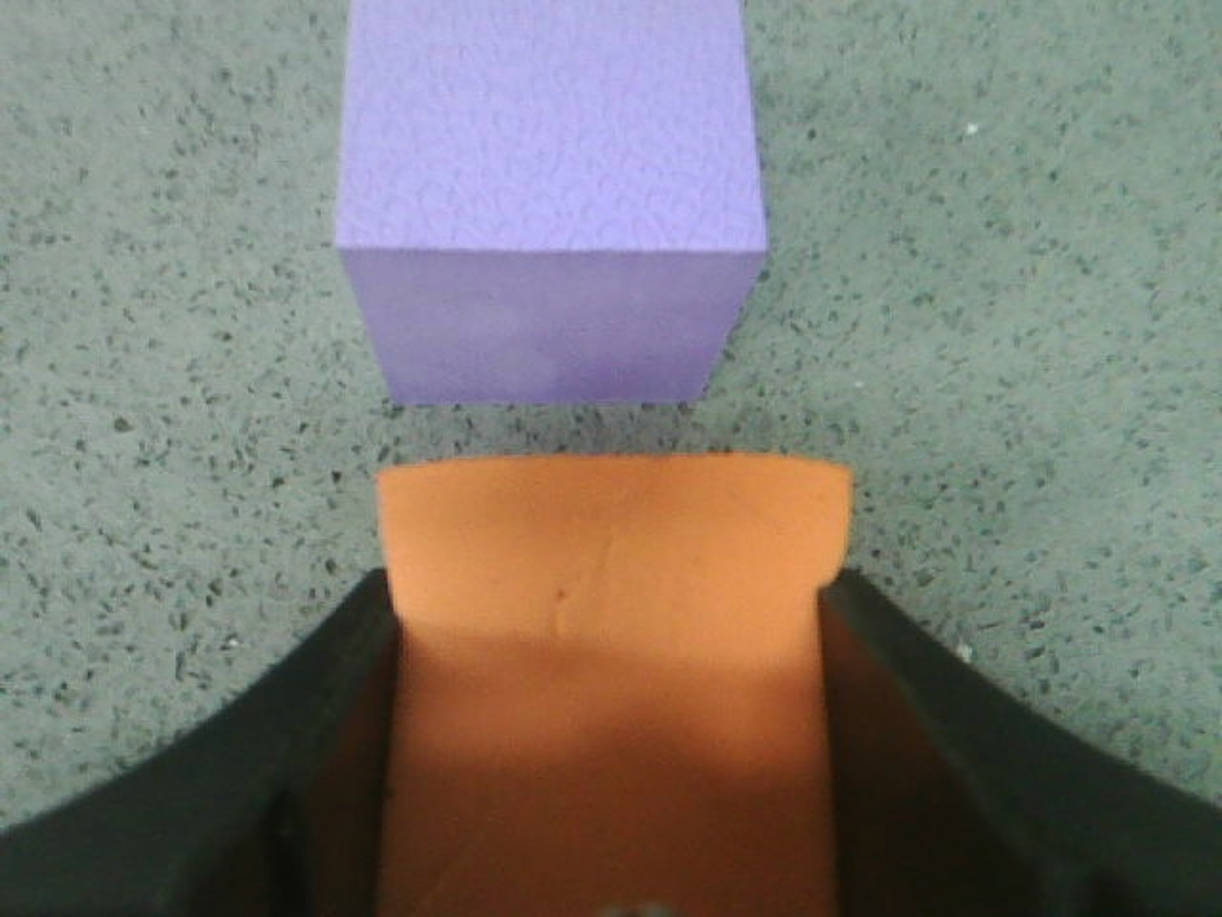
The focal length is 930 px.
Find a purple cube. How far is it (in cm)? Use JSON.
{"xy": [554, 237], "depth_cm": 12.9}
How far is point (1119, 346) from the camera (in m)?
0.199
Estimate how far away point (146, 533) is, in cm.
16.9
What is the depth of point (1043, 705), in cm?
17.0
